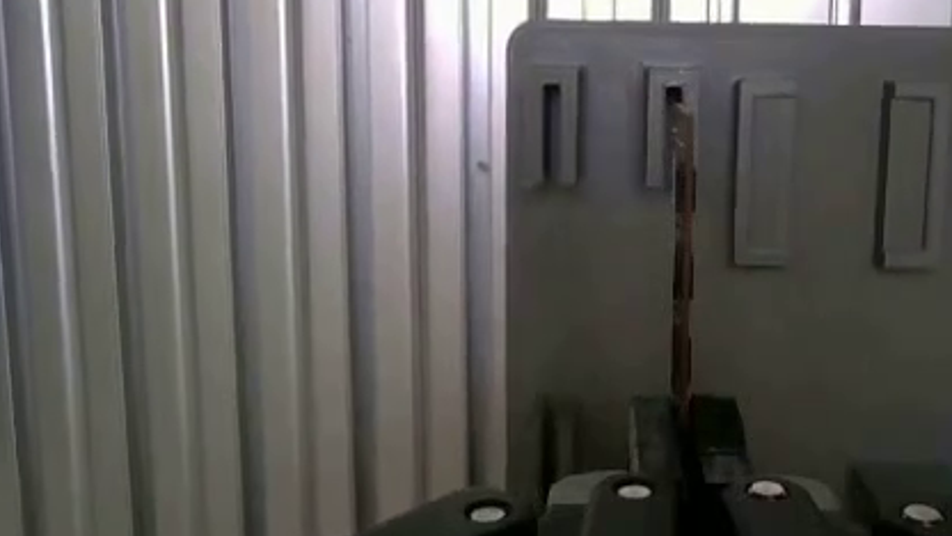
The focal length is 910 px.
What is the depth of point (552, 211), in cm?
29.0
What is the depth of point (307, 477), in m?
0.312
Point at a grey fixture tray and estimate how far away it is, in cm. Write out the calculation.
Position in the image: (923, 195)
Opposite edges: (844, 460), (857, 28)
Size in pixels = sqrt((857 - 844)**2 + (460 - 28)**2) = 432 px
True size ~ 14.2 cm
Distance = focal length * true size / size in pixels = 910 * 14.2 / 432 = 29.9 cm
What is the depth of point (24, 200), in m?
0.301
